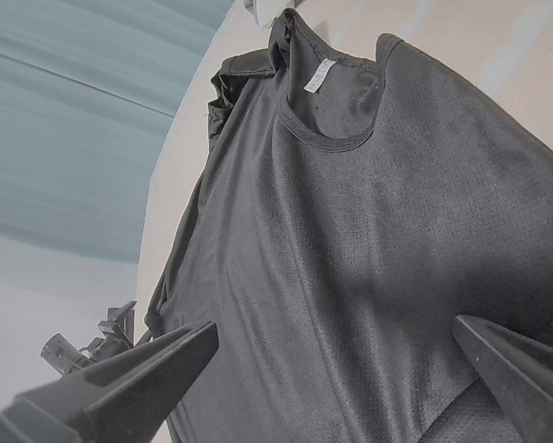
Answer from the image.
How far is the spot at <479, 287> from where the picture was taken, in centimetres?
7.3

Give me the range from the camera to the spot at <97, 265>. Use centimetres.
228.8

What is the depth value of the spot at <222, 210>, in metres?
0.291

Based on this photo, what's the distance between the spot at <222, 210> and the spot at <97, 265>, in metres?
2.644

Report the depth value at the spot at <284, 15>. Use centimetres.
19.1

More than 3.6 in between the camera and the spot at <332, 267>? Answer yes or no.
yes

